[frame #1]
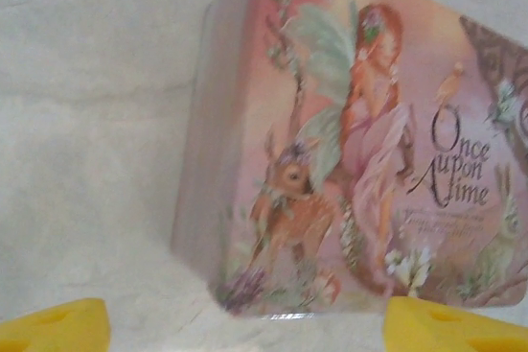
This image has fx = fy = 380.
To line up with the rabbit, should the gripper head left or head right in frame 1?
Right

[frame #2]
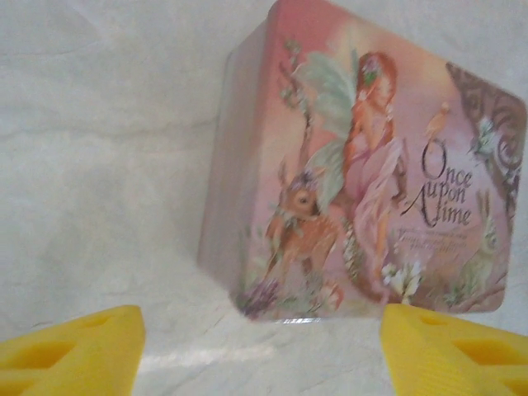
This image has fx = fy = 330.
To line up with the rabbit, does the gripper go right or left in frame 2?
Right

